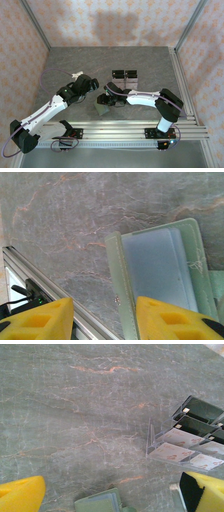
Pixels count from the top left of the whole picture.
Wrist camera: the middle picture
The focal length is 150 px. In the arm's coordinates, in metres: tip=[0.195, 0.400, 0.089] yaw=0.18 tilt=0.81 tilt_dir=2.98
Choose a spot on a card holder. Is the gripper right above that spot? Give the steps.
Card holder: pixel (159, 271)
Where the gripper would land: (127, 289)
Gap right in the picture ≈ 0.008 m
Gap up in the picture ≈ 0.007 m
Picture right, in the arm's axes = (cos(yaw), sin(yaw)) = (cos(0.18), sin(0.18)) = (0.984, 0.179)
Picture up, in the arm's axes = (-sin(yaw), cos(yaw)) = (-0.179, 0.984)
Move = gap right × picture right + gap up × picture up = 0.008 × (0.984, 0.179) + 0.007 × (-0.179, 0.984) = (0.007, 0.008) m
Target = tip + move = (0.195, 0.400) + (0.007, 0.008) = (0.202, 0.408) m
Distance to move = √(0.007² + 0.008²) = 0.011 m
Lined up (within 0.02 m)? 0.011 < 0.02, so yes
